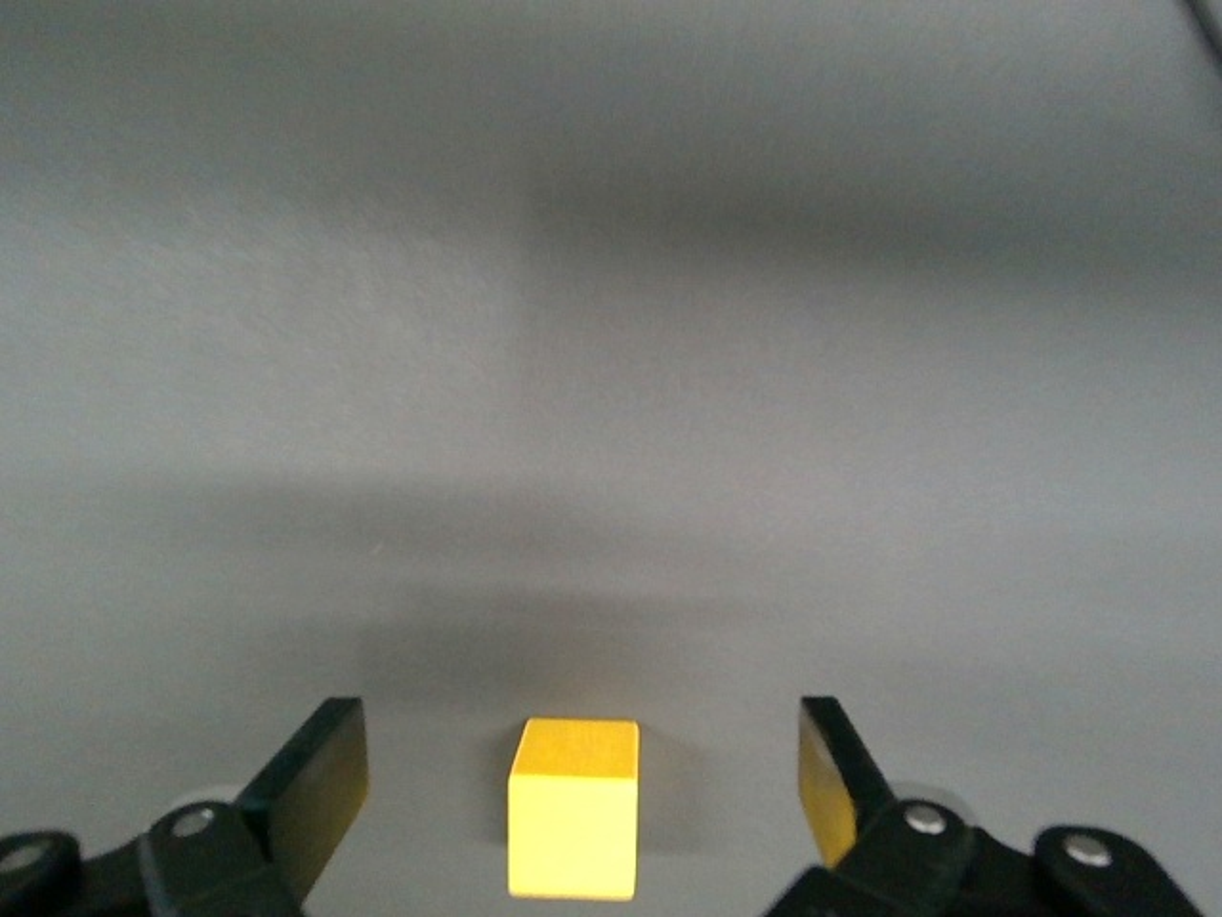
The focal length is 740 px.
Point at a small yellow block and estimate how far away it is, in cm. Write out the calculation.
Pixel: (575, 774)
Edge pixels: (508, 807), (636, 810)
Apparent size = √((636 − 508)² + (810 − 807)²) = 128 px
Physical size ≈ 4.9 cm
Distance from the camera = focal length × physical size ÷ apparent size = 740 × 4.9 ÷ 128 = 28.3 cm
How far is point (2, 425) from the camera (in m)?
0.32
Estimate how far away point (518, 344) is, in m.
0.31
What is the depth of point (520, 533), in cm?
31.9
